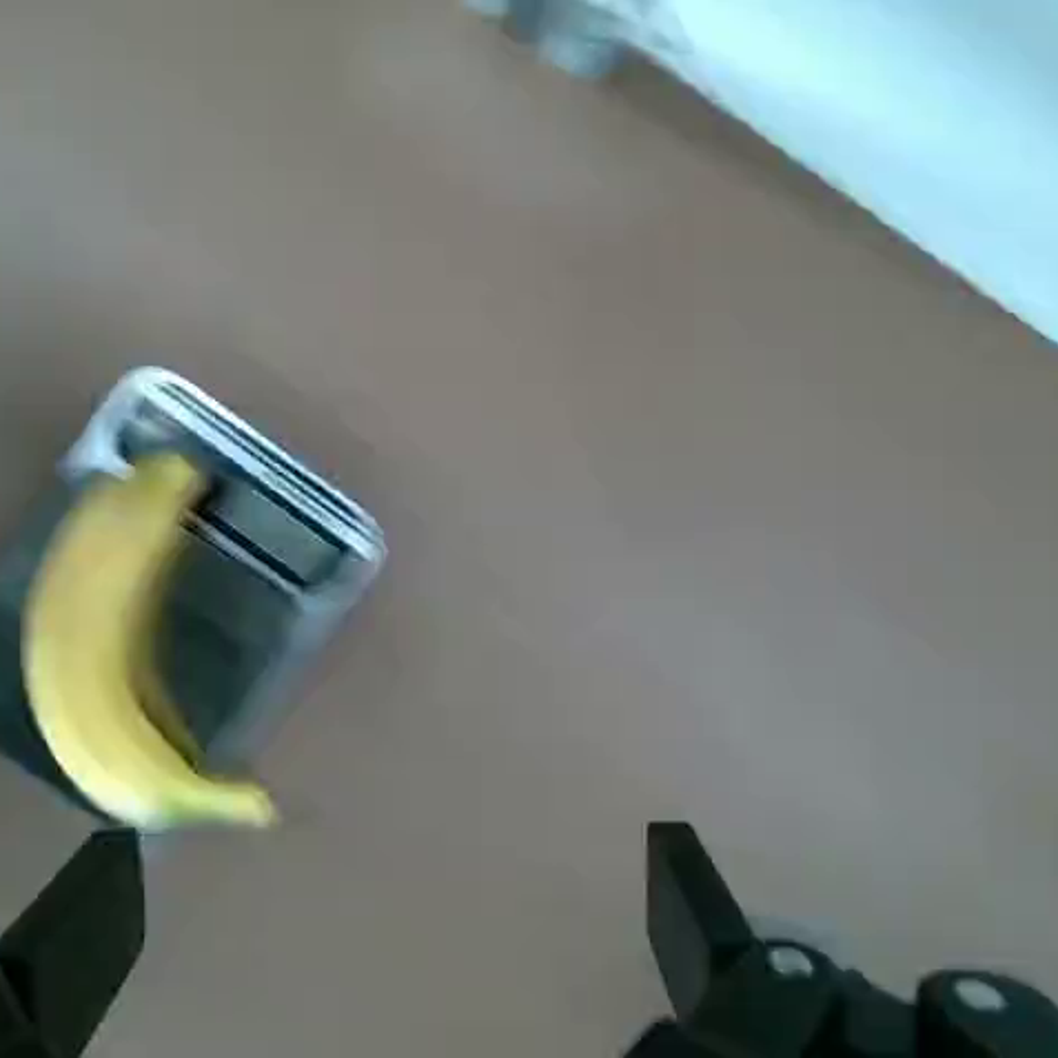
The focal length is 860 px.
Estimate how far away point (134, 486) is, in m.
0.40
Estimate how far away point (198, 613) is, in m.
0.42
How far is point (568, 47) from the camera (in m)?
0.45
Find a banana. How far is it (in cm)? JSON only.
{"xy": [107, 719], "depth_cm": 38.2}
